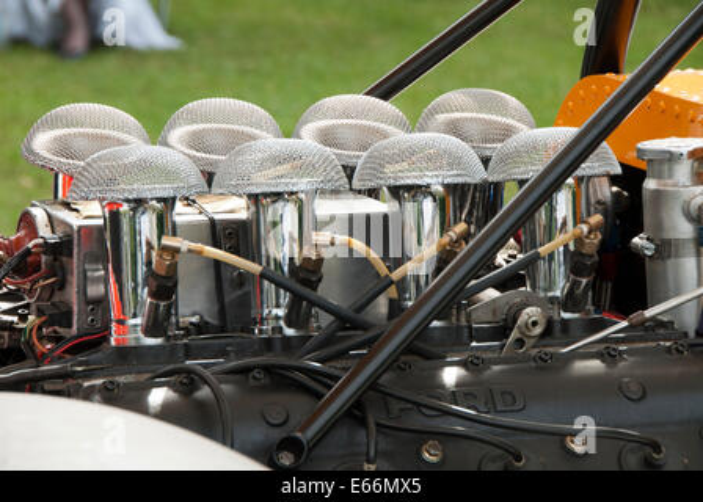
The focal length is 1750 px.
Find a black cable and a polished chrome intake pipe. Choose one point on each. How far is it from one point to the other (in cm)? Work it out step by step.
Black cable: at (443, 405), depth ≈ 126.8 cm
Polished chrome intake pipe: at (137, 229), depth ≈ 132.8 cm
Offset in the image plane ≈ 26.2 cm
Depth offset = 132.8 - 126.8 = 6.0 cm
Total distance = √(offset in the image plane² + depth offset²) = √(26.2² + 6.0²) = 26.9 cm
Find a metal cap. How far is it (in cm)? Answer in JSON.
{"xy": [137, 174], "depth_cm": 131.6}
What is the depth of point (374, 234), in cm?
139.3
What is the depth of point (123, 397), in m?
1.273
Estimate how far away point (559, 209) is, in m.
1.401
